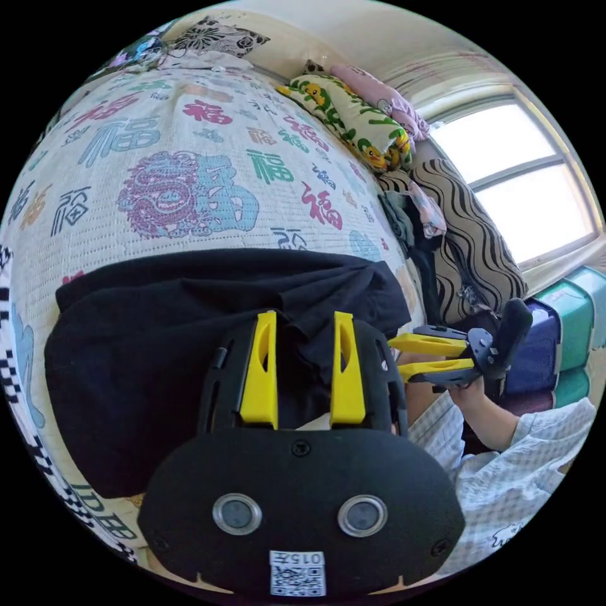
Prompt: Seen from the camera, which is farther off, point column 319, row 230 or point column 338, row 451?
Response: point column 319, row 230

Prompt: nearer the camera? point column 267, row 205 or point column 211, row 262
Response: point column 211, row 262

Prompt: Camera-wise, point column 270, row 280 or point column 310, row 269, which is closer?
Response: point column 270, row 280

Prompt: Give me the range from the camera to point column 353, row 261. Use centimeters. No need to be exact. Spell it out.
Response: thirty-one centimetres

